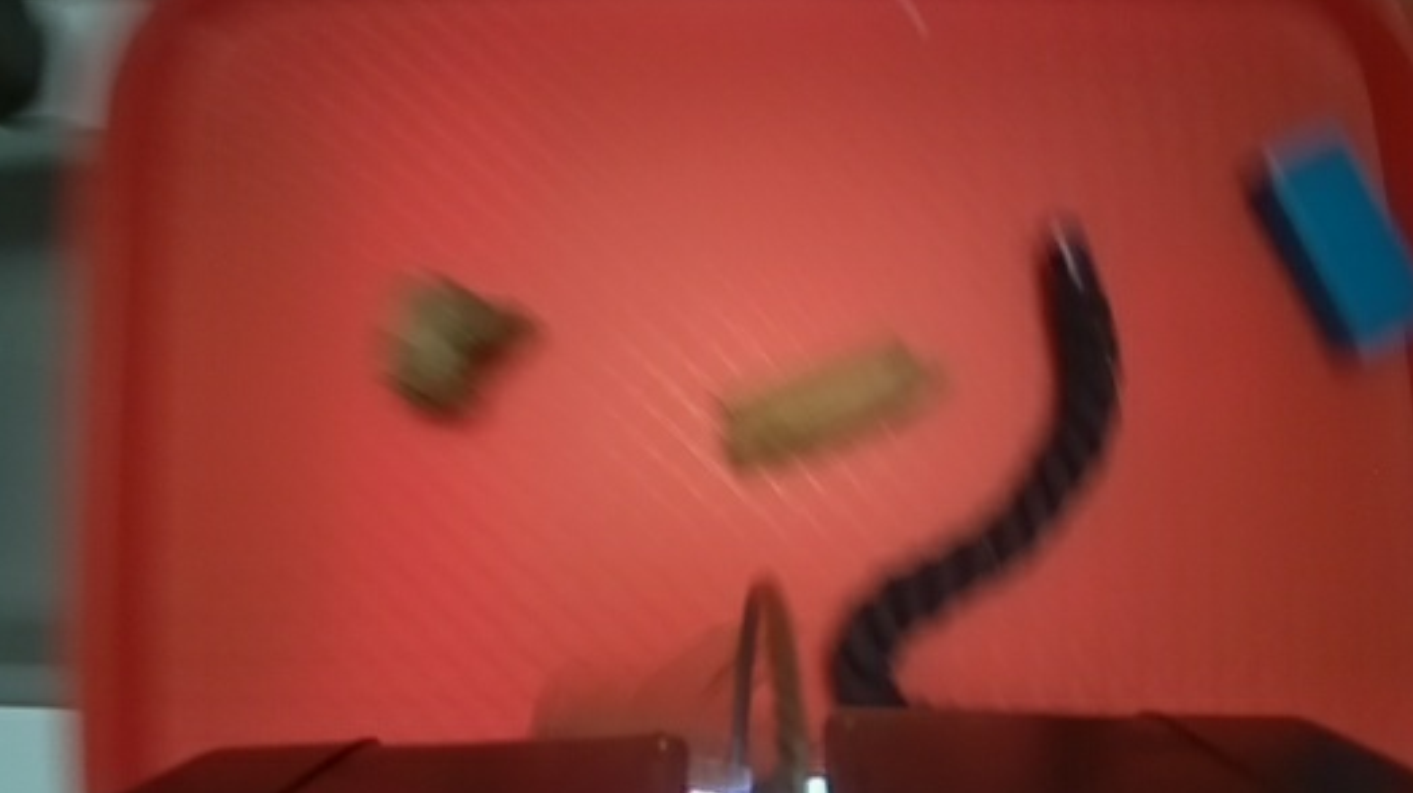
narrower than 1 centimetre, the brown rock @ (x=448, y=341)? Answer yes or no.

no

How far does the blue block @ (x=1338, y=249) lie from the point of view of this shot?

Around 25.6 centimetres.

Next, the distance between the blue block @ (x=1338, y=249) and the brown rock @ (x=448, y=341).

Somewhere around 26.2 centimetres.

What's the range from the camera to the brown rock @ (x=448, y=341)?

The brown rock @ (x=448, y=341) sits about 24.3 centimetres away.

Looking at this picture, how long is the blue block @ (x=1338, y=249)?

It comes to about 6.8 centimetres.

